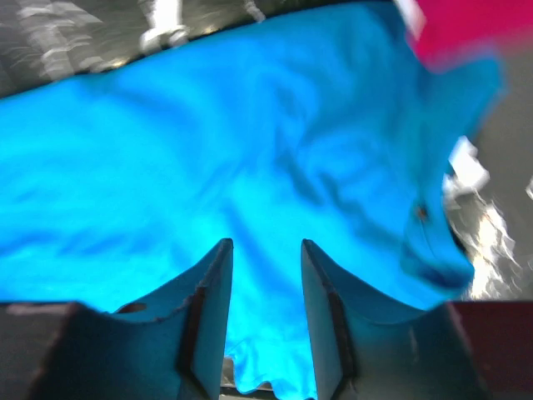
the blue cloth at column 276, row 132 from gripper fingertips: 7.0 cm
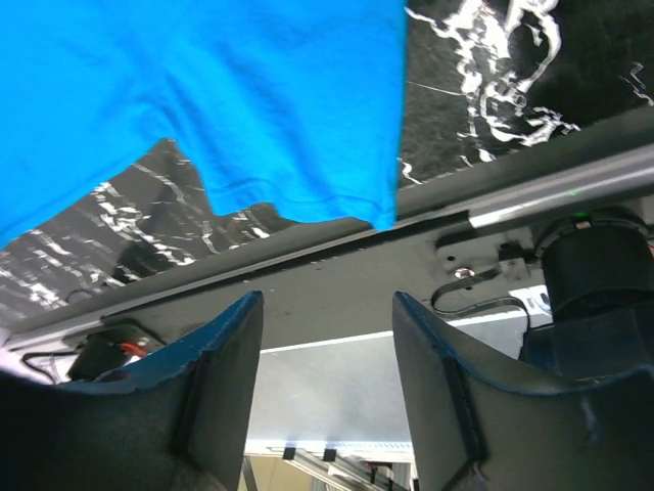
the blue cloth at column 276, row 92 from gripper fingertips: 14.7 cm
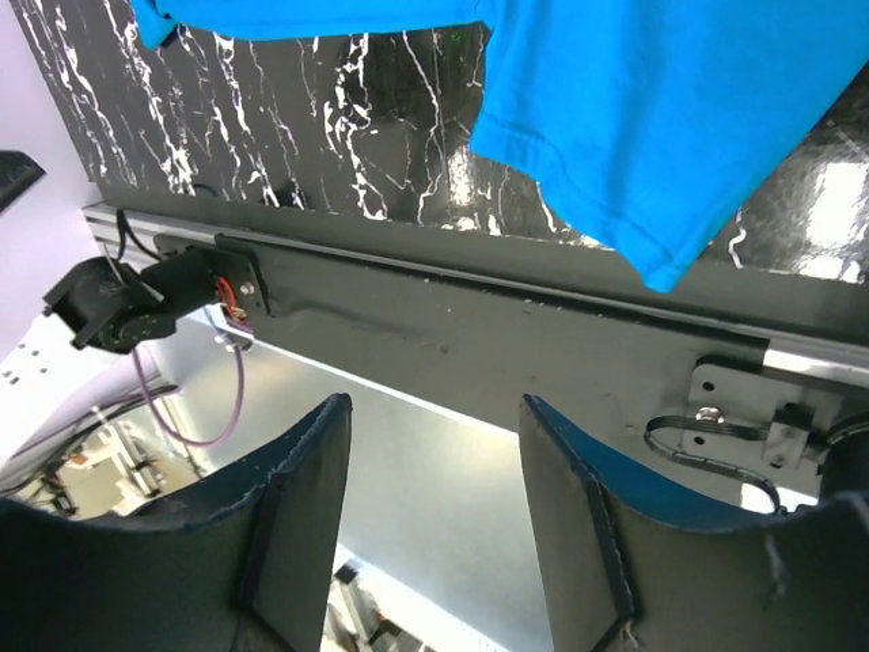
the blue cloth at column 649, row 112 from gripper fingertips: 18.9 cm
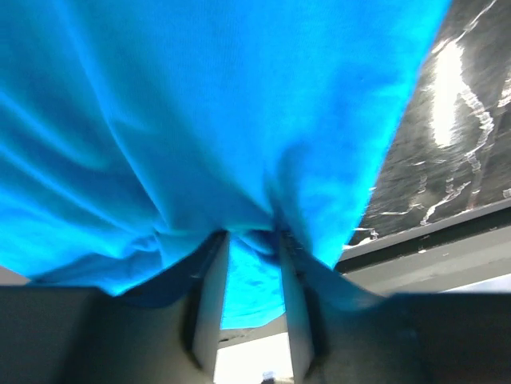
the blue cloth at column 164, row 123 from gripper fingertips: 6.7 cm
